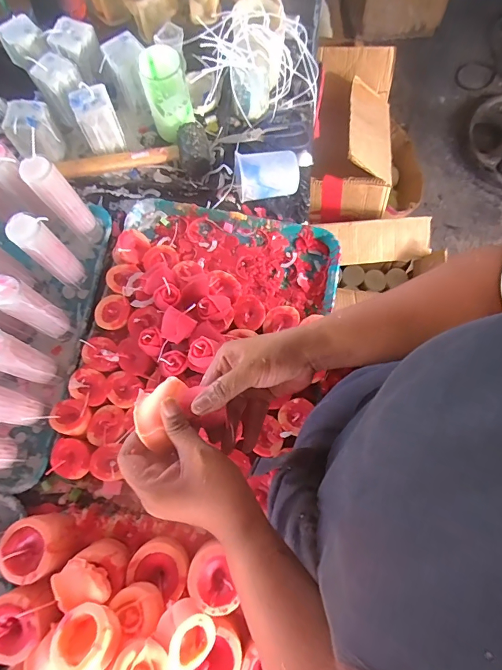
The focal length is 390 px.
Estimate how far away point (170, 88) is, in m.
0.596
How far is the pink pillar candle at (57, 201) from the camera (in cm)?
53.9
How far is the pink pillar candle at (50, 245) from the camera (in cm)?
52.3
